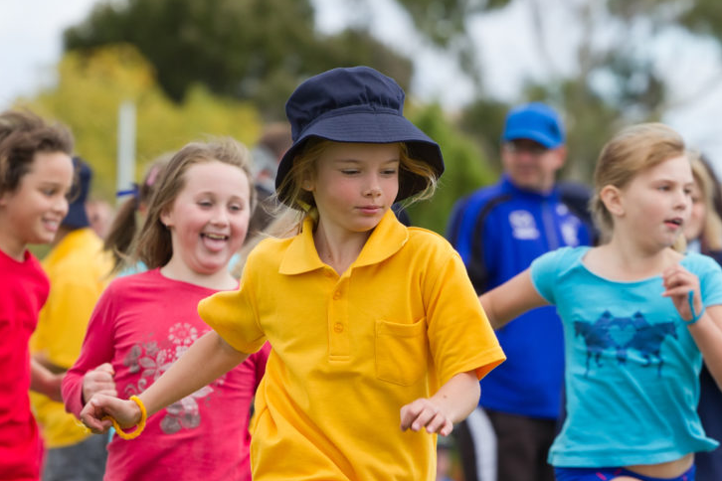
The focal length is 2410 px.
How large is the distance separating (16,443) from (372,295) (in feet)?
8.91

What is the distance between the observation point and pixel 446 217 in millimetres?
30275

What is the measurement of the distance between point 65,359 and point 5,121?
7.04 ft

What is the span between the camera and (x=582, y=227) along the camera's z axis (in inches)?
522

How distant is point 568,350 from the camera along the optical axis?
8454 millimetres

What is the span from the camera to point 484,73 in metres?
61.1

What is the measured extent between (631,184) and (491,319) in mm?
693

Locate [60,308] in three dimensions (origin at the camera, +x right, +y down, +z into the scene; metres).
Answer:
(-1.41, 0.32, 11.28)

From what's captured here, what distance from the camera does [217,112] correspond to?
78.0m

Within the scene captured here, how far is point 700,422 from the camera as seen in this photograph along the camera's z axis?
343 inches

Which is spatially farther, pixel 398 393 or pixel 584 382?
pixel 584 382

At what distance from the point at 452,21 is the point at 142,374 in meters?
52.6

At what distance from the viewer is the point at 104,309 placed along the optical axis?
800cm

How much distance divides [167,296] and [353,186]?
189cm

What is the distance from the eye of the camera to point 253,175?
8.92 m

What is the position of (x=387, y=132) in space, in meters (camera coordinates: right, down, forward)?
(0.07, -0.27, 6.12)

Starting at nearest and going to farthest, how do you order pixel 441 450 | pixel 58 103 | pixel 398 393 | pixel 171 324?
1. pixel 398 393
2. pixel 171 324
3. pixel 441 450
4. pixel 58 103

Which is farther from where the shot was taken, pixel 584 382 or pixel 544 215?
pixel 544 215

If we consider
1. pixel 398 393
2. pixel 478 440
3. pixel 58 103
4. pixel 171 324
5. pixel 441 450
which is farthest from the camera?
pixel 58 103

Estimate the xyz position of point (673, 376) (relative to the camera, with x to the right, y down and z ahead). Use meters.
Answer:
(1.04, 0.45, 8.01)

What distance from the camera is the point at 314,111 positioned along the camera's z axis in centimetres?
632

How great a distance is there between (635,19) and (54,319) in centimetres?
4909

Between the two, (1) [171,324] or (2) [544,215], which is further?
(2) [544,215]
